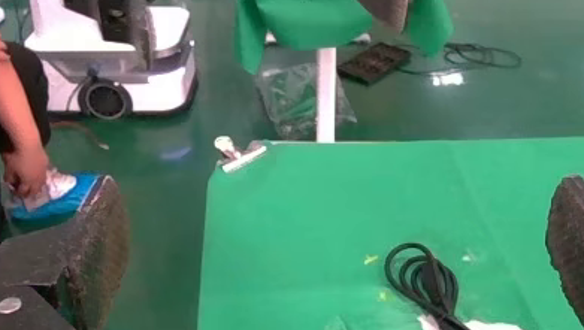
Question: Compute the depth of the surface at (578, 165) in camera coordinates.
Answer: 0.865 m

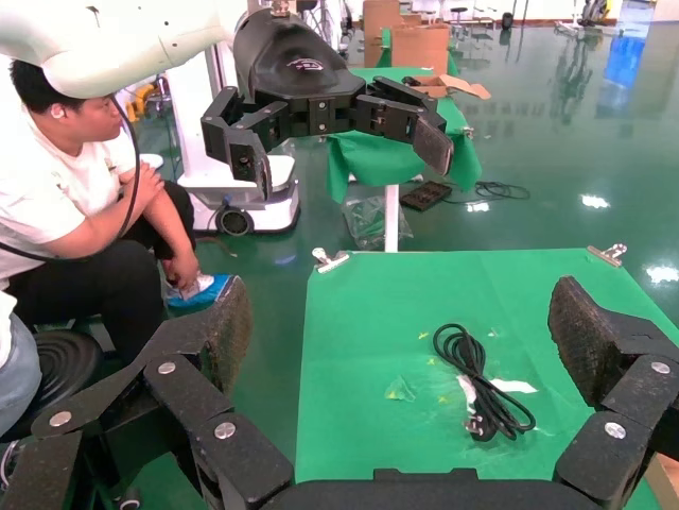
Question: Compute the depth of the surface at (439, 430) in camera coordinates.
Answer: 0.574 m

